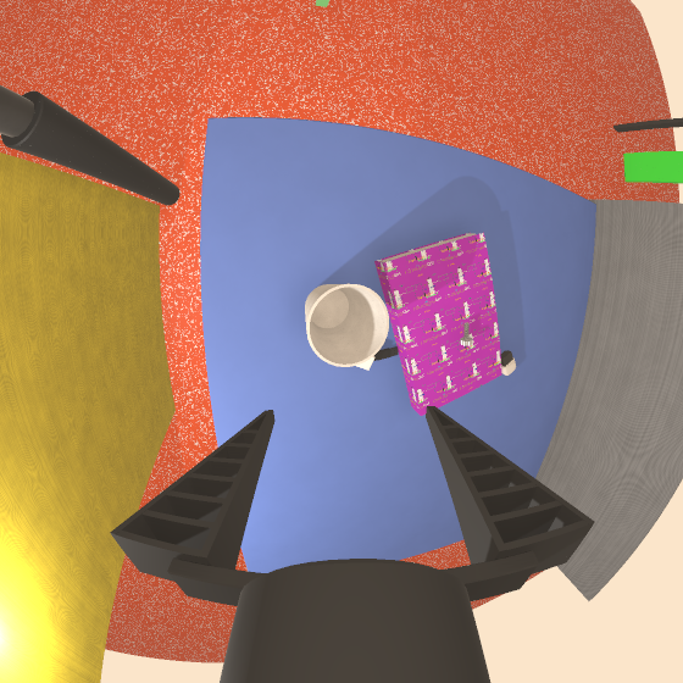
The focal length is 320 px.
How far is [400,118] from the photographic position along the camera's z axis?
3.806 feet

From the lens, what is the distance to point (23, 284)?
32.7 centimetres

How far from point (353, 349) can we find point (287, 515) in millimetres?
359

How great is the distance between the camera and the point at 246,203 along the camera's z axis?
35.1cm

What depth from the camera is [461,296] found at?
1.398 feet

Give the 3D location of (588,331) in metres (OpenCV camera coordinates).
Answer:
(0.556, -0.023, 0.561)

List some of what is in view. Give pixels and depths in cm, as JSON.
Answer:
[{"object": "plug", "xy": [386, 353], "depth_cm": 45.1}, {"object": "cup", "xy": [345, 323], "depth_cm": 41.5}, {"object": "book", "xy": [439, 315], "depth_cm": 42.5}, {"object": "bolt", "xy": [466, 336], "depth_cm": 43.3}]

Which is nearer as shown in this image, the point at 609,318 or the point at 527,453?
the point at 609,318

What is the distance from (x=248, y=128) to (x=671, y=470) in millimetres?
900

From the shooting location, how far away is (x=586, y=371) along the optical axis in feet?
1.867

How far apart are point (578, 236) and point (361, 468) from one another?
24.91 inches

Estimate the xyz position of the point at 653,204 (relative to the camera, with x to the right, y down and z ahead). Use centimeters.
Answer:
(60.2, -26.5, 35.5)

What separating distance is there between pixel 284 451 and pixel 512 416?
0.463m

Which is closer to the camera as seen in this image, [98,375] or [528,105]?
[98,375]

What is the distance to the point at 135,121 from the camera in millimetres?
886

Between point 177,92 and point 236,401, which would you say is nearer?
point 236,401

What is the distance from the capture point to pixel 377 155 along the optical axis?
0.371m

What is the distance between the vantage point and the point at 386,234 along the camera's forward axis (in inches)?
16.04
